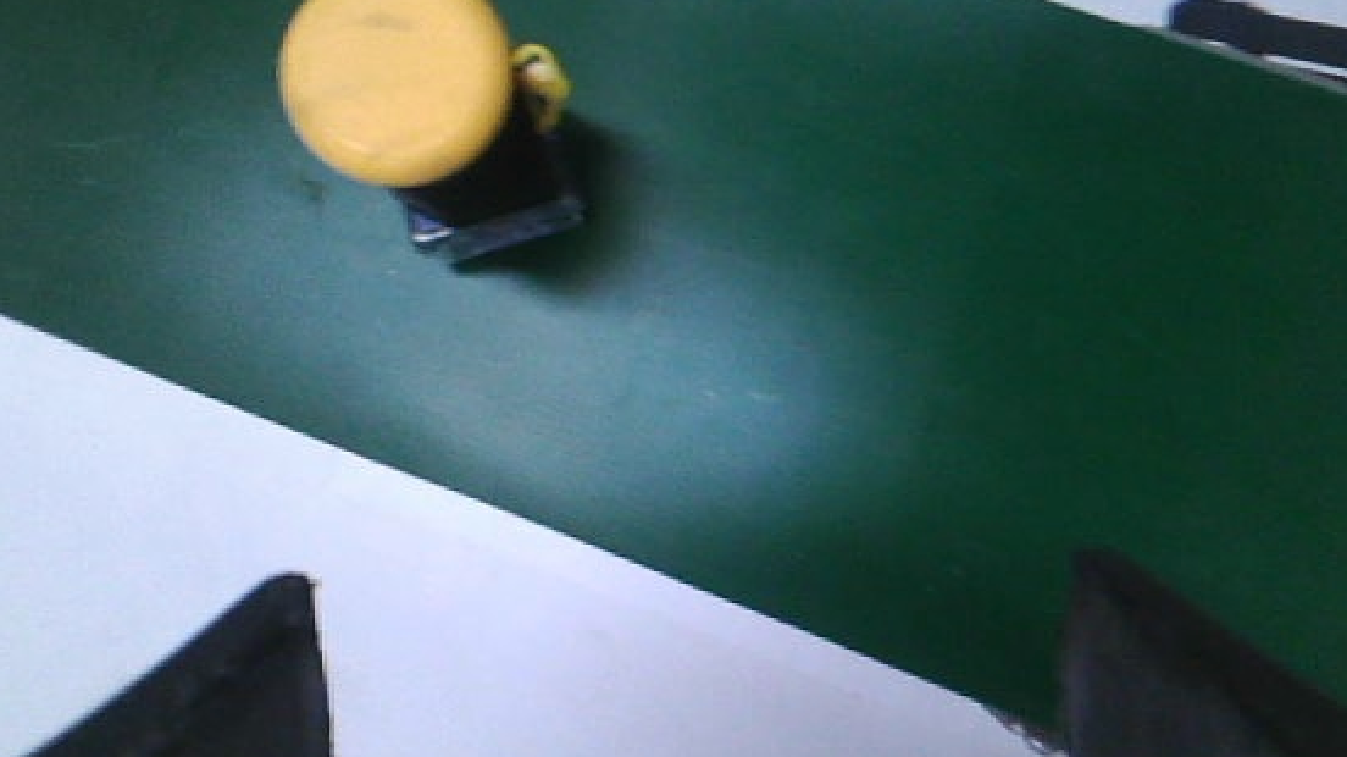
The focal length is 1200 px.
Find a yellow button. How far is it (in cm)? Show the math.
Pixel: (396, 76)
Endpoints: (279, 73), (511, 73)
Apparent size = 511 − 279 = 232 px
True size ≈ 3.6 cm
Distance = focal length × true size ÷ apparent size = 1200 × 3.6 ÷ 232 = 18.6 cm
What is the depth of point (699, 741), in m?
0.315
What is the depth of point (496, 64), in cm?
18.7
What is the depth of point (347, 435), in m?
0.261
